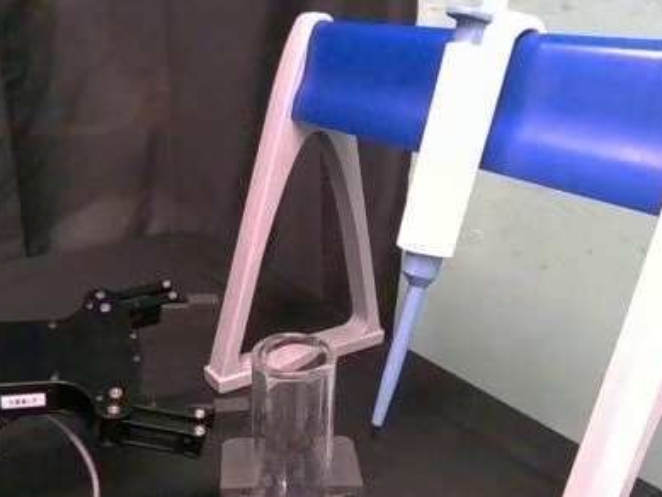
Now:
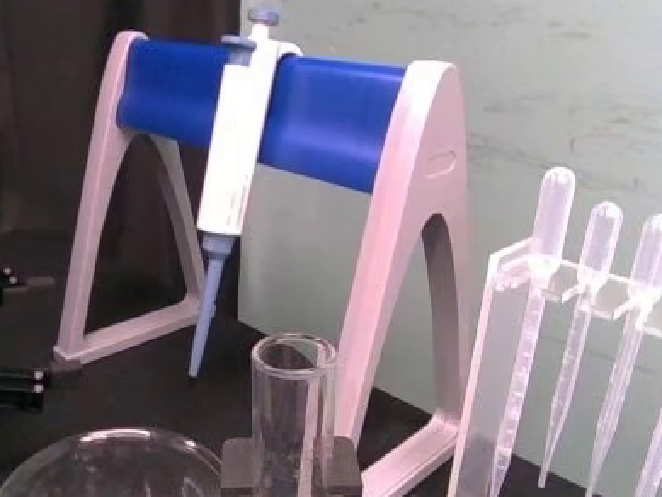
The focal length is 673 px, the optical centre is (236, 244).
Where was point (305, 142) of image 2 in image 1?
[554, 142]
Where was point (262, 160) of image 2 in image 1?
[485, 165]
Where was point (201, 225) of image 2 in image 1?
[401, 242]
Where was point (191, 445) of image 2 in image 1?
out of view
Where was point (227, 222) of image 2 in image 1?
[436, 240]
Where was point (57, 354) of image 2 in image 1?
[208, 376]
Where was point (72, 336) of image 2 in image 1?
[226, 356]
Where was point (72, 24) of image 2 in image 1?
[235, 15]
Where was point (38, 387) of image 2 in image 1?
[199, 429]
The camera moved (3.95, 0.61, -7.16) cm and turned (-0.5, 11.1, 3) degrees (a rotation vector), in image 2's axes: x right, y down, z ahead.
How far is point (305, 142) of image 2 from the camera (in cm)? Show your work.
Match in image 1: (554, 142)
Lens distortion: small
Without the rotation = (554, 142) rotated by (0.5, -11.1, -3) degrees = (401, 131)
Disparity in x = 401 - 305 = 96 px
Pixels from centre = 401 - 236 = 165 px
Depth = (focal length * move right - pixels from centre * move ahead) / disparity = (673 * 3.95 - 165 * (-7.16)) / 96 = (2658.35 - (-1181.4)) / 96 = 3839.75 / 96 = 40.0 cm
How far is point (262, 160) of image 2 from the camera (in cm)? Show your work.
Match in image 1: (485, 165)
Lens distortion: small
Without the rotation = (485, 165) rotated by (0.5, -11.1, -3) degrees = (341, 154)
Disparity in x = 341 - 262 = 79 px
Pixels from centre = 341 - 236 = 105 px
Depth = (focal length * move right - pixels from centre * move ahead) / disparity = (673 * 3.95 - 105 * (-7.16)) / 79 = (2658.35 - (-751.8)) / 79 = 3410.15 / 79 = 43.2 cm
